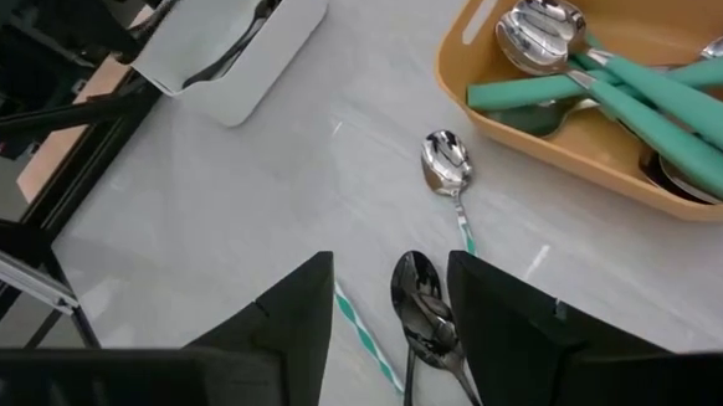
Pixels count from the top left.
### To put a marker next to the teal handle near x=365, y=332 on the side farthest from the teal-handled spoons near x=645, y=117, should it go on the right or left of the teal handle near x=365, y=332 in the photo?
left

### Moving the teal-handled spoons near x=645, y=117 away from the photo's centre by pulling: which side is the puller on, left or right?
right

